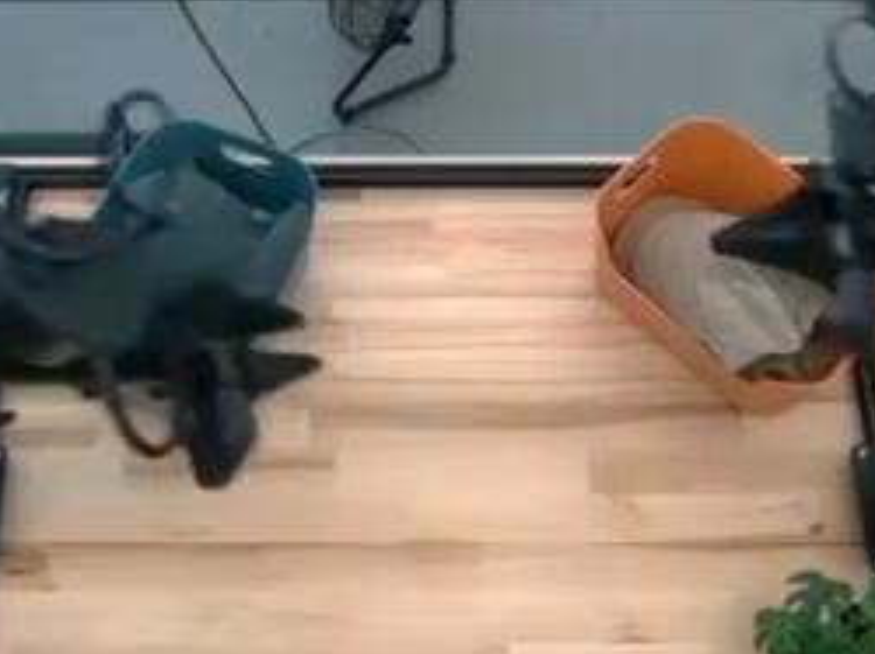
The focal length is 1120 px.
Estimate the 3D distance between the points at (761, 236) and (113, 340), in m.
0.389
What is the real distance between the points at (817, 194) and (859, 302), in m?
0.096
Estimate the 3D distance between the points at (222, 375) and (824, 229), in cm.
36.2
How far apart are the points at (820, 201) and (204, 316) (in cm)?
37.4
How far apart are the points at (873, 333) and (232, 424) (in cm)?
35.1
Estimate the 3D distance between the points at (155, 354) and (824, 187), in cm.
40.6
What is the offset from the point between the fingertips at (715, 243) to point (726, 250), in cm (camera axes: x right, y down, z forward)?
0.5, 0.5, -0.5
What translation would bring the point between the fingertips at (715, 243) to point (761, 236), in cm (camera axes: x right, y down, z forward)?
2.0, -0.2, -2.8
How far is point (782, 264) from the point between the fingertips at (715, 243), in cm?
4.4
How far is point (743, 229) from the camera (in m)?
0.699
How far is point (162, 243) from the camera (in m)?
0.602
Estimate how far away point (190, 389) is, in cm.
62.5
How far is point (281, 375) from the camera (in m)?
0.665
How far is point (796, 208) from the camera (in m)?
0.682
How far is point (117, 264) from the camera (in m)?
0.531
